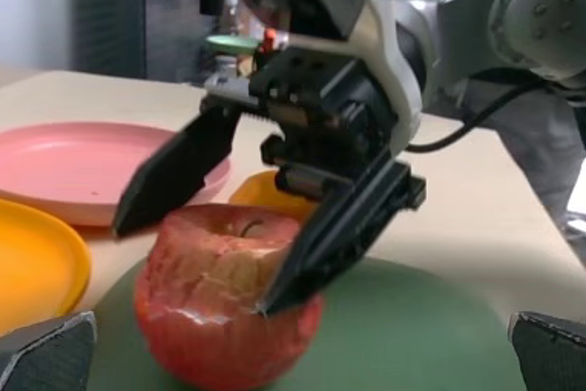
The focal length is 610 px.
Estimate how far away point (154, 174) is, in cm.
25.0
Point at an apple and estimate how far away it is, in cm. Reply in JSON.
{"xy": [215, 255], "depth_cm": 22.3}
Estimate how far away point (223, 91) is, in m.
0.256
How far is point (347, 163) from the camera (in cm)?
24.7
